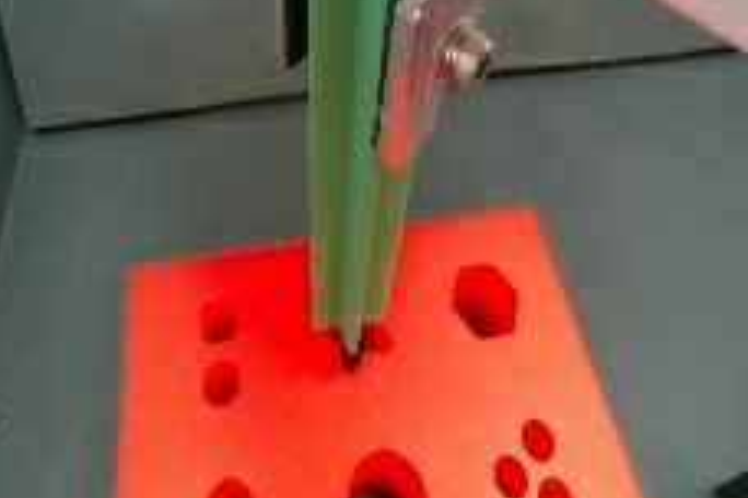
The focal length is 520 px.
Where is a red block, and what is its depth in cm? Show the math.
Position in the image: (477, 407)
Endpoints: (126, 406), (605, 406)
Apparent size = 605 - 126 = 479 px
Actual size ≈ 22.8 cm
Depth = focal length × actual size / apparent size = 520 × 22.8 / 479 = 24.8 cm
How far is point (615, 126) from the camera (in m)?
0.399
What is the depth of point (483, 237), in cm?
29.0
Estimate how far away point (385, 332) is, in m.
0.263
